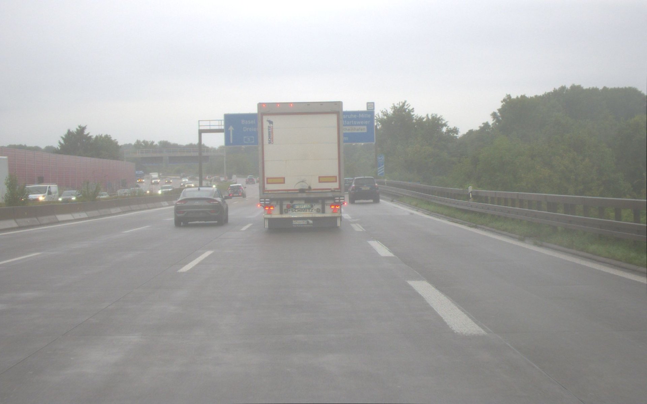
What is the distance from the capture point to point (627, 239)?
23.1 meters

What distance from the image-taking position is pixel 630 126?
73.7 m

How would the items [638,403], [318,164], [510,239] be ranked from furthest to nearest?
[318,164]
[510,239]
[638,403]

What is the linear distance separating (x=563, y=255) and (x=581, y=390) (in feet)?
50.1

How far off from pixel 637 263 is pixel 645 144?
5479 cm

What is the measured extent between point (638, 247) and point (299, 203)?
14.1 meters

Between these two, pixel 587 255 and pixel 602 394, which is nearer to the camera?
pixel 602 394

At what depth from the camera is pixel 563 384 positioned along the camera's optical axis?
28.6 feet

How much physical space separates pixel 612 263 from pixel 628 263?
3.33 feet

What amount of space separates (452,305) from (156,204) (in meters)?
64.1

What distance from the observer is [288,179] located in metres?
34.2

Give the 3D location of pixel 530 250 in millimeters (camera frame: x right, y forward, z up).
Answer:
(4517, 24887, -1135)

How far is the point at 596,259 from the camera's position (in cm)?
2200

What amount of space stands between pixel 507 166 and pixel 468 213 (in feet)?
72.6

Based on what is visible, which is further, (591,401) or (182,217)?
(182,217)

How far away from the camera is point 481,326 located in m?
12.2

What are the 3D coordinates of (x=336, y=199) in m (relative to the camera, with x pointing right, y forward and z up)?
(0.45, 34.25, -0.05)

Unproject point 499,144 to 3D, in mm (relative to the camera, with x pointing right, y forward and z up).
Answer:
(10204, 65987, 3048)

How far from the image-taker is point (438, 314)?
1327 centimetres

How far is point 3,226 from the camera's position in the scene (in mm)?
40108

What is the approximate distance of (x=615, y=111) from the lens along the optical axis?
74.8 m

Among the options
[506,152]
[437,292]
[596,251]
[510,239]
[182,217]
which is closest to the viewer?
[437,292]

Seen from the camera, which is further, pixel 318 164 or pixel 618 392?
pixel 318 164
